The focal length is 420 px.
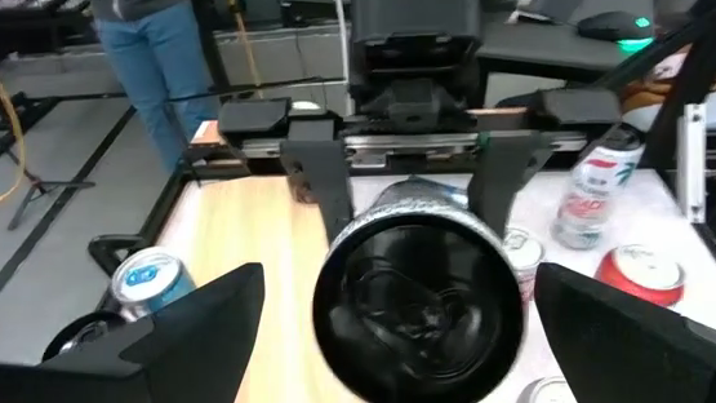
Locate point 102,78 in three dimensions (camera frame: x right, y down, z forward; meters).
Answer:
(-1.825, -0.879, 2.965)

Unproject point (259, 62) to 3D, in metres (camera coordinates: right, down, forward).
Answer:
(-0.644, -0.908, 2.745)

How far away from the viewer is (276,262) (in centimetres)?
48.9

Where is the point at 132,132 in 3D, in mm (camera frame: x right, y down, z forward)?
(-1309, -399, 2410)

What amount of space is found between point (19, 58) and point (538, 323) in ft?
13.954

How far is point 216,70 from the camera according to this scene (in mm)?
2229

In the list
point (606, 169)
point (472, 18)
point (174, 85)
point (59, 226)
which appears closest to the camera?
point (472, 18)

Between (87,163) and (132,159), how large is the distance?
0.247 meters

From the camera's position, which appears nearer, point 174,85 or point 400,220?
point 400,220

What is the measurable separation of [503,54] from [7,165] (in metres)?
2.655

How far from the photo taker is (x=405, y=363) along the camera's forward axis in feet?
0.345

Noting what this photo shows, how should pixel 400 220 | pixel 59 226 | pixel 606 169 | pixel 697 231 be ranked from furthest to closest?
pixel 59 226
pixel 697 231
pixel 606 169
pixel 400 220

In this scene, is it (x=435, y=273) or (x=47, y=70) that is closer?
(x=435, y=273)

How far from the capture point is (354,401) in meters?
0.365

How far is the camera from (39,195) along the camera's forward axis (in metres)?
2.059

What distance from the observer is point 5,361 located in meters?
1.414

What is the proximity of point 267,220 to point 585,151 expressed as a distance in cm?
40.6

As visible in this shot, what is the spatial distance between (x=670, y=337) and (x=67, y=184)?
2.510 metres

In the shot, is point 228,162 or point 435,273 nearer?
point 435,273

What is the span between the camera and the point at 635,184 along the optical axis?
591 mm

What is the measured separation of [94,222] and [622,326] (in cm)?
220.3

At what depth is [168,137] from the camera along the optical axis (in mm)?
1718

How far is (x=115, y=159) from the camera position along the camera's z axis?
2.230 metres
